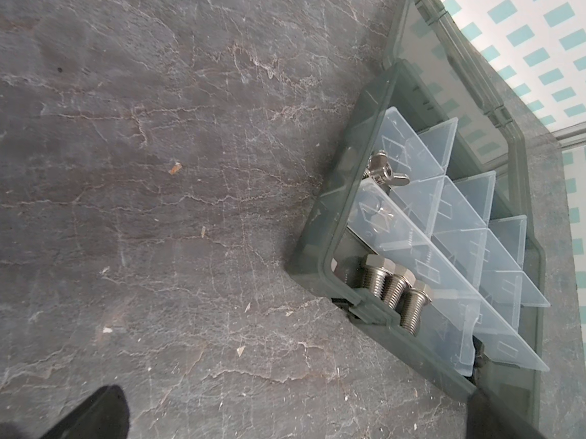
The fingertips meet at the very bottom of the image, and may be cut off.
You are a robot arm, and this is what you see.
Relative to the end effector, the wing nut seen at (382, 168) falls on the right.
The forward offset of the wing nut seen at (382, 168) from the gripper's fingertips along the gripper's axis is 20.7 centimetres.
